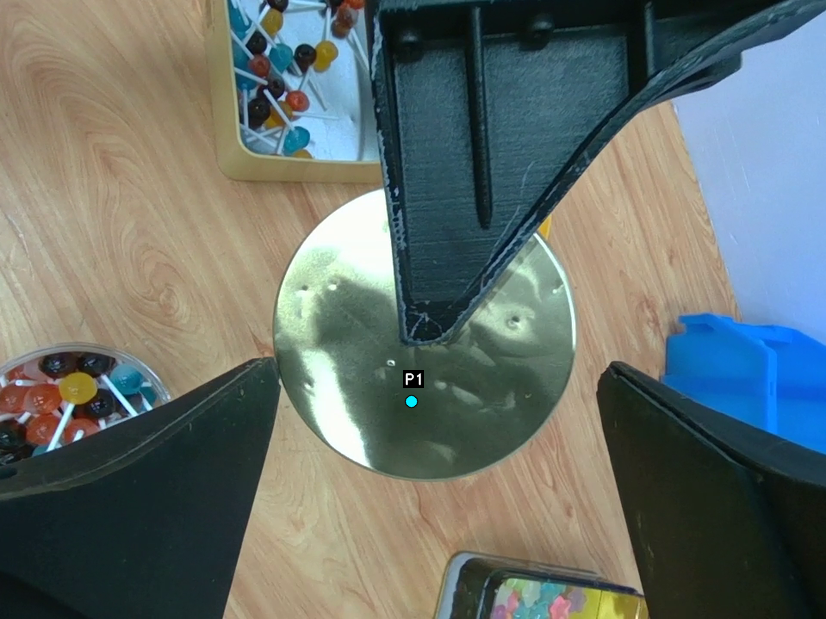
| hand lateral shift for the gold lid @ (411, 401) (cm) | 0.6 left |
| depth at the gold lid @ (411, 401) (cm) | 14.7 |
